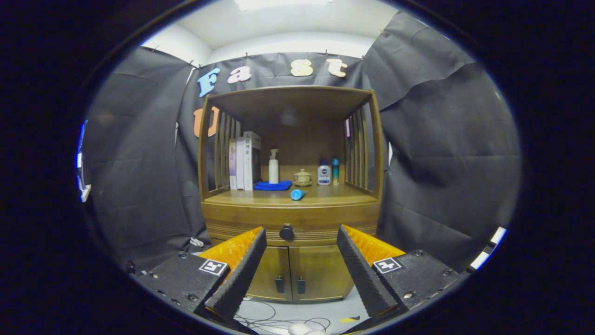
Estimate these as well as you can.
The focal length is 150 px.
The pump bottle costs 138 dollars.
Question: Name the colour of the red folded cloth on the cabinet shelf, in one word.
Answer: Blue

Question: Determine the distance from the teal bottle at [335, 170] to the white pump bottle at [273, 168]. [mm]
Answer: 298 mm.

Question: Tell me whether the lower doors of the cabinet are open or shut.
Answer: The lower cabinet doors are shut.

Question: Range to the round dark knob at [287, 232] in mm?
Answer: 348 mm.

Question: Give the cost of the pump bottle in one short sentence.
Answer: The pump bottle costs 138 dollars.

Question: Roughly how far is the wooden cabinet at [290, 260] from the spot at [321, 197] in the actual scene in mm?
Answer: 256 mm.

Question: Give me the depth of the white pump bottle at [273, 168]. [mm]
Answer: 689 mm.

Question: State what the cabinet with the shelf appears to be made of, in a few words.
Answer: Brown wood

